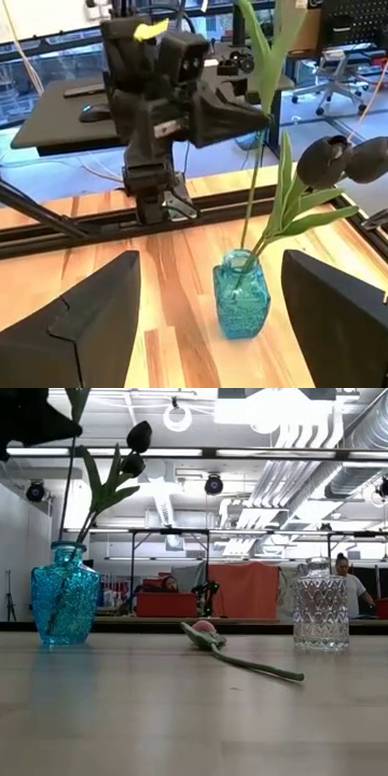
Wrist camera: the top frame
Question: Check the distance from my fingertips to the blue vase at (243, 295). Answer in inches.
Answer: 14.2 inches

